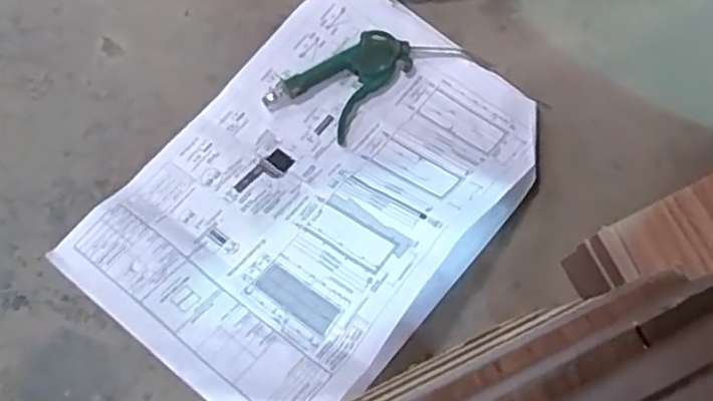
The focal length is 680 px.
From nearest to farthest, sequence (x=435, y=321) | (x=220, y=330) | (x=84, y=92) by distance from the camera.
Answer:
(x=220, y=330) → (x=435, y=321) → (x=84, y=92)

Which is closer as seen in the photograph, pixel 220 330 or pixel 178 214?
pixel 220 330

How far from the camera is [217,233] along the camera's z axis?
62.8 cm

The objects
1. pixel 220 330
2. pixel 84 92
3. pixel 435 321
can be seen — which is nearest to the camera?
pixel 220 330

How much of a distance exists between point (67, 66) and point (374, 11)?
12.89 inches

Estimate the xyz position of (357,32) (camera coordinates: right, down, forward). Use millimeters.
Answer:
(1, -179, 721)

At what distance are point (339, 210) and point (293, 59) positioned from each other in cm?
18.1

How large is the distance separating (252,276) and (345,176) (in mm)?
132

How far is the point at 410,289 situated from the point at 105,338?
0.957 ft

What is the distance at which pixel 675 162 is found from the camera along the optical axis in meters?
0.678

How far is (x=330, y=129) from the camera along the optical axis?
68.5 cm

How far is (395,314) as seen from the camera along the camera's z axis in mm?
565

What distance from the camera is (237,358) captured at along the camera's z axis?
55.9cm

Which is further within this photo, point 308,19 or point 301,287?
point 308,19

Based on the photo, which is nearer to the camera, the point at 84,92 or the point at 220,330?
the point at 220,330

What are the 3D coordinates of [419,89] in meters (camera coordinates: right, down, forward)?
(0.065, -0.114, 0.700)

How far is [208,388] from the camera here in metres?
0.546

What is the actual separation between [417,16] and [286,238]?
0.288 meters

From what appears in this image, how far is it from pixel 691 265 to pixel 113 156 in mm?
533

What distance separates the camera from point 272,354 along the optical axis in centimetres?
56.0

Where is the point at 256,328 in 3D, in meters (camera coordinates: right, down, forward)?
(-0.085, 0.109, 0.576)

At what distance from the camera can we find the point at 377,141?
679 millimetres

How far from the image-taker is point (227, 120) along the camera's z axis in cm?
68.9
